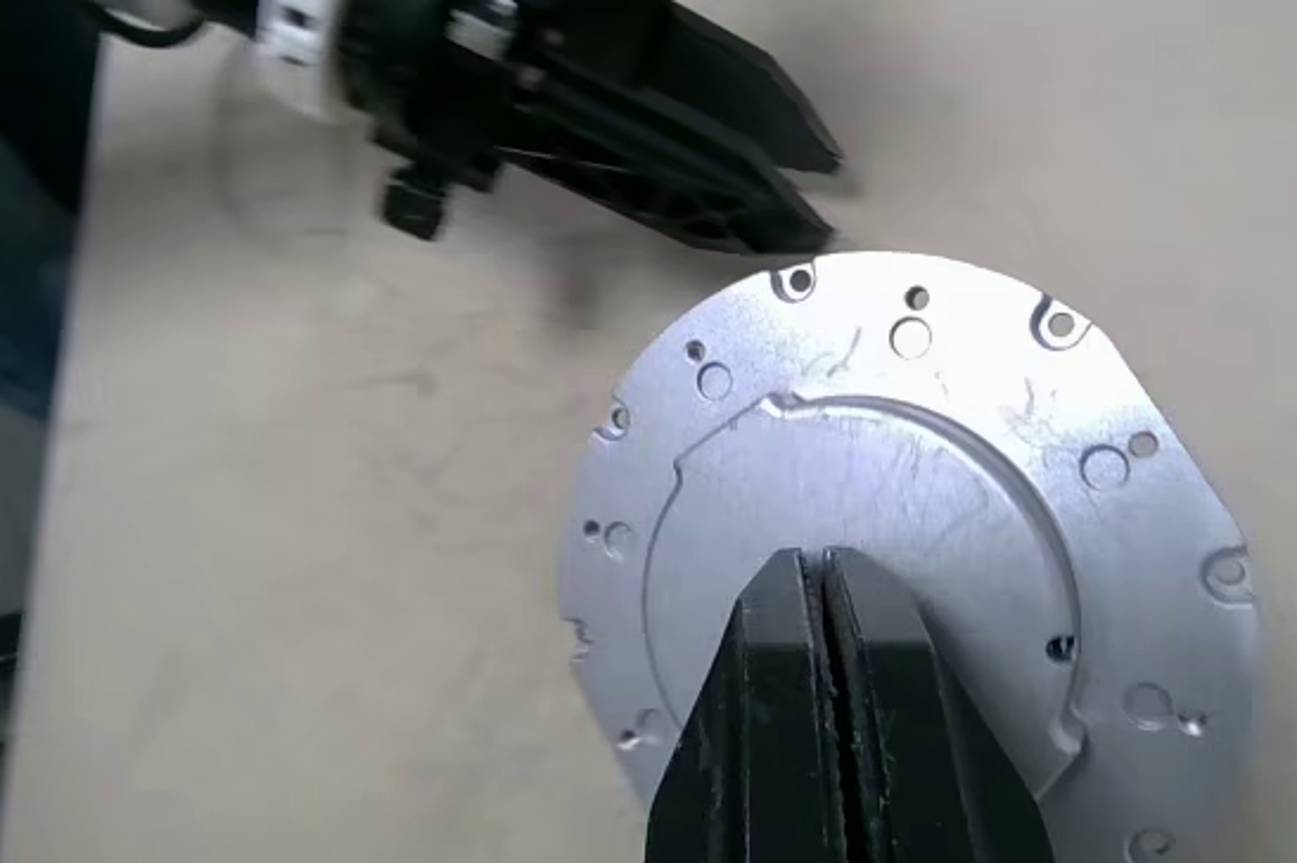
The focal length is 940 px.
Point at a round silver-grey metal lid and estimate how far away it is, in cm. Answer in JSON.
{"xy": [914, 408], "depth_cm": 10.4}
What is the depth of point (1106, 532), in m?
0.094
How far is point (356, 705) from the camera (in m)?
0.176
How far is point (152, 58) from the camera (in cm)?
27.0
